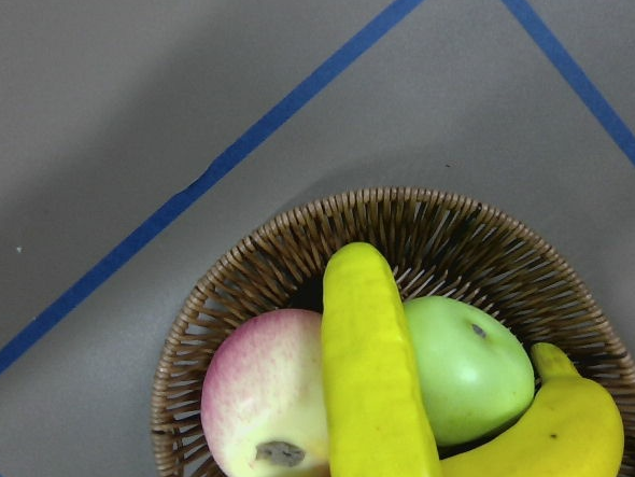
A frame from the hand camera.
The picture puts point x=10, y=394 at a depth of 284mm.
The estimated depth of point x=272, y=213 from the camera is 273mm.
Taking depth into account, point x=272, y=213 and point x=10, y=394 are 181mm apart.
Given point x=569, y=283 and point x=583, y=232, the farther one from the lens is point x=583, y=232.
